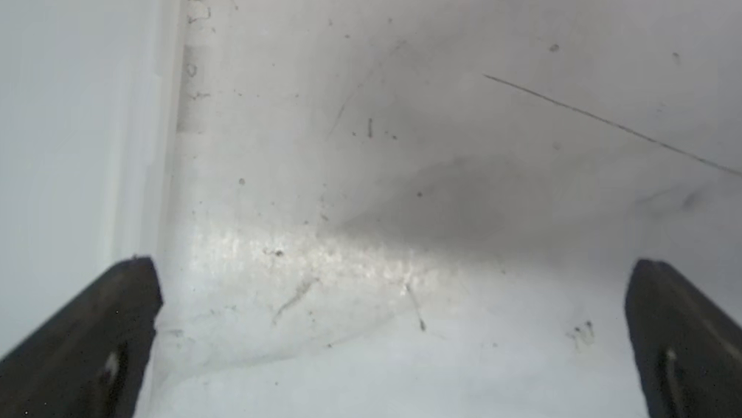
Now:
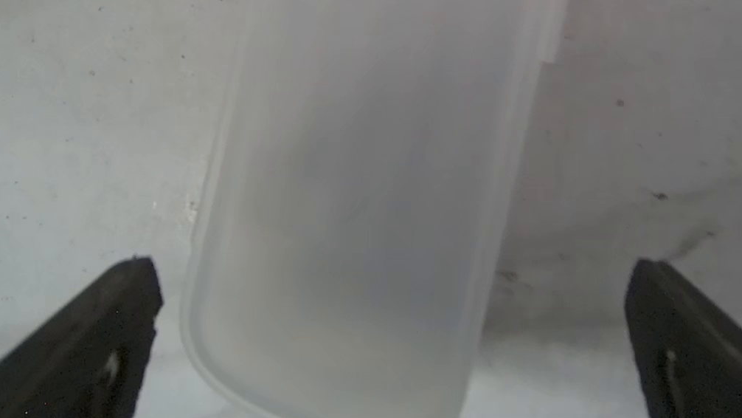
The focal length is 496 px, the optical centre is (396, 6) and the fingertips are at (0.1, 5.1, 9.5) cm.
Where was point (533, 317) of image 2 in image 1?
[197, 364]
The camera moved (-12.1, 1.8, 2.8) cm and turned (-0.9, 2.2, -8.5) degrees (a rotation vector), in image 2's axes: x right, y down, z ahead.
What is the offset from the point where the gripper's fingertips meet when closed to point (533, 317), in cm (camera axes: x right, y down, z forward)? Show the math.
Match in image 1: (197, 364)
Lens distortion: small
Corrected for the turn = (197, 364) rotated by (0.9, -2.2, 8.5) degrees = (126, 324)
Parallax in x = 126 - 533 = -407 px
Pixels from centre = 126 - 396 = -270 px
Depth = (focal length × move right - pixels from centre × move ahead) / parallax = (496 × (-12.1) - (-270) × 2.8) / (-407) = (-6001.6 - (-756)) / (-407) = -5245.6 / (-407) = 12.9 cm
Right of the camera ≈ 3.6 cm
Down from the camera ≈ 7.5 cm
Offset = (right, down, depth) - fingertips = (3.6, 7.5, 12.9) - (0.1, 5.1, 9.5) = (3.5, 2.4, 3.4) cm
If I closed now, would that point be between the fingertips? no
